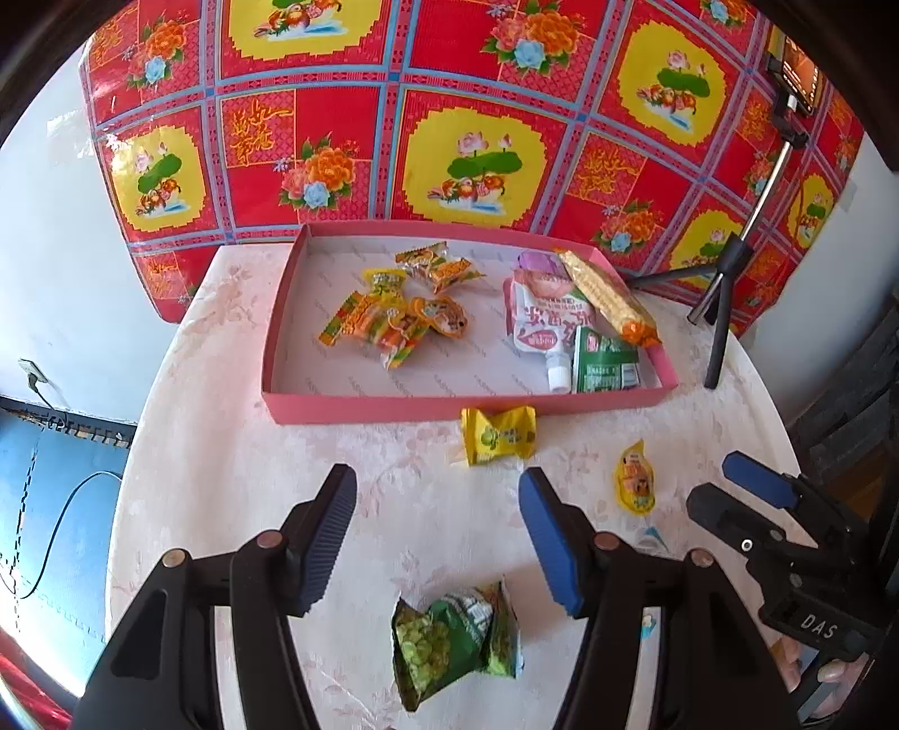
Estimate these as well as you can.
Which side edge, right or left, could the long biscuit pack reach with the shorter sideways trip?
right
Drag the orange-yellow pouch at [635, 478] horizontally toward the nearest side edge of the frame. Which of its sides is at the front, left or right?
right
Reading the picture like a line of English text, which of the orange-yellow pouch at [635, 478] or the yellow packet at [498, 436] would you reach last?
the orange-yellow pouch
